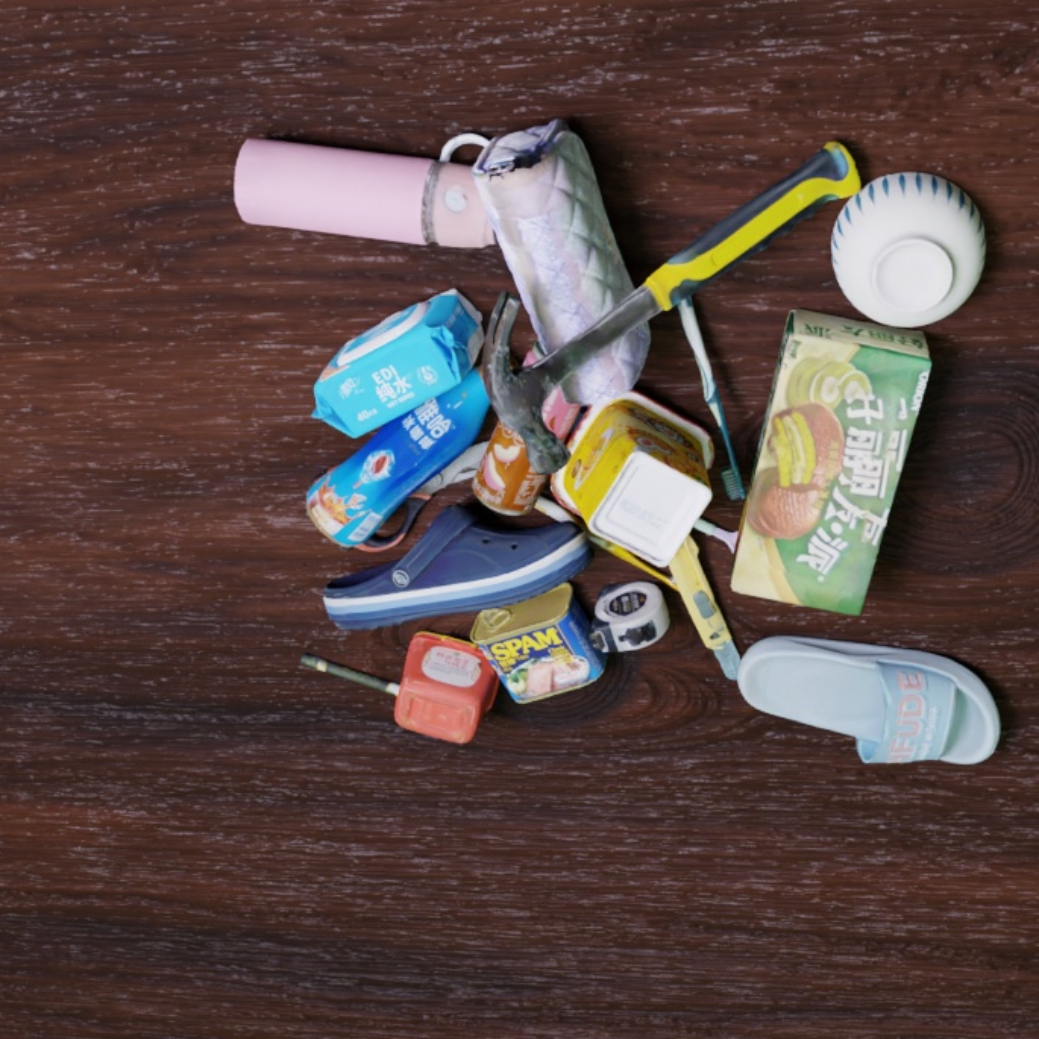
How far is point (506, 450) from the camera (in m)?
1.13
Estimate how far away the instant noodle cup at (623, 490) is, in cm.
112.3
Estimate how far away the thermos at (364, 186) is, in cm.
106.8
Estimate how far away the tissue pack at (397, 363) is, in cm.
112.7
